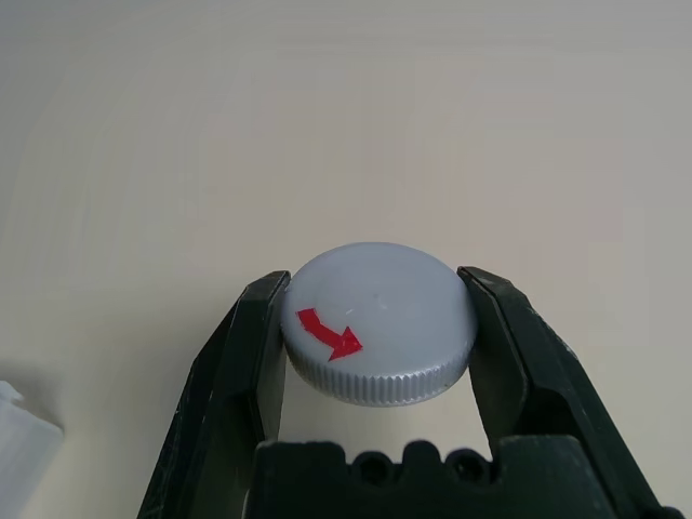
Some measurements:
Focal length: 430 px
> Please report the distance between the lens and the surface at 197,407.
7.7cm
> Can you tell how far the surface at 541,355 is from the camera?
8.4cm
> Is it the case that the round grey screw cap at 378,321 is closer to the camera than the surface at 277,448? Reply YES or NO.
NO
